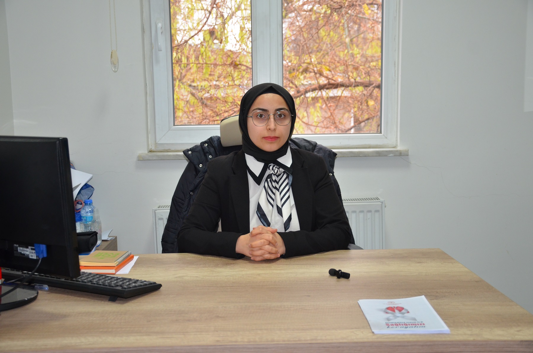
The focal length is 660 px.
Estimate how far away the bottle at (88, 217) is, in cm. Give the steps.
Edges: (86, 199), (88, 231)
Real size ~ 11.8 cm
Size in the image = sqrt((88 - 86)**2 + (231 - 199)**2) = 32 px
Depth = focal length * real size / size in the image = 660 * 11.8 / 32 = 243.4 cm
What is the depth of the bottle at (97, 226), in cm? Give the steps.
Edges: (97, 208), (96, 246)
Real size ~ 14.1 cm
Size in the image = sqrt((97 - 96)**2 + (246 - 208)**2) = 38 px
Depth = focal length * real size / size in the image = 660 * 14.1 / 38 = 244.9 cm
